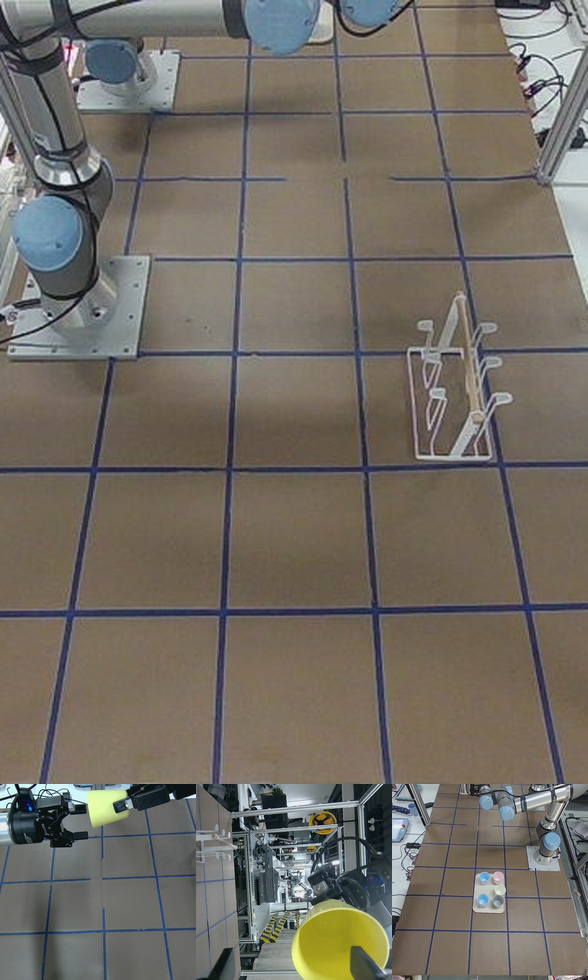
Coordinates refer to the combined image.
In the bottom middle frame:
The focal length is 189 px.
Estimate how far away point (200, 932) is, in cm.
87.3
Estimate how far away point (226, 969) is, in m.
0.123
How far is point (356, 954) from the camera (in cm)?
13.4
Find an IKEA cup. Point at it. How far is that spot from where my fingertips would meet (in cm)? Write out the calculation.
Where the fingertips would meet: at (291, 950), depth ≈ 16.0 cm
IKEA cup: at (341, 943), depth ≈ 21.2 cm
Forward = object depth - fingertip depth = 21.2 - 16.0 = 5.2 cm
Right of the fingertips ≈ 6.0 cm
Down from the fingertips ≈ 1.1 cm
Straight-line distance = √(forward² + right² + down²) = √(5.2² + 6.0² + 1.1²) = 8.0 cm
